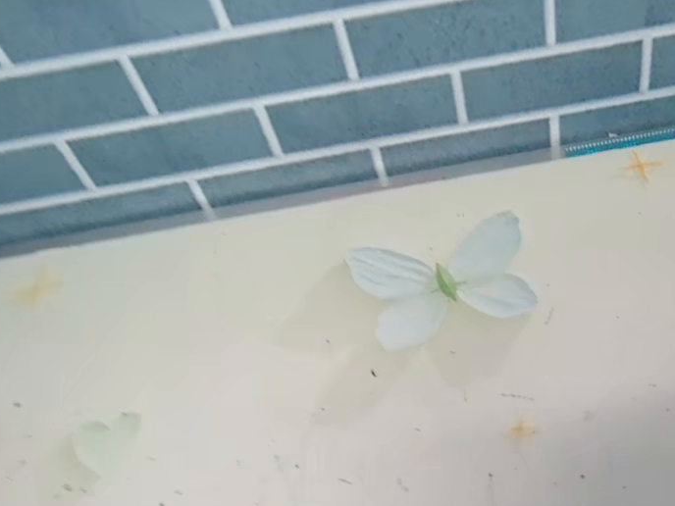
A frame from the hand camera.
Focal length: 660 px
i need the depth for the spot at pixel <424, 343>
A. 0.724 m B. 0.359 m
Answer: B.
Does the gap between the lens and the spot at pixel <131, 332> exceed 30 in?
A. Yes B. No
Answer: B.
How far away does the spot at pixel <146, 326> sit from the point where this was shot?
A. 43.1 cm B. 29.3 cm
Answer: A.
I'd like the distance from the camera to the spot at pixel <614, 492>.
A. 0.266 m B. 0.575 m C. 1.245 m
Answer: A.
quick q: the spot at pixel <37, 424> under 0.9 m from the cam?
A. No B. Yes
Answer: B.
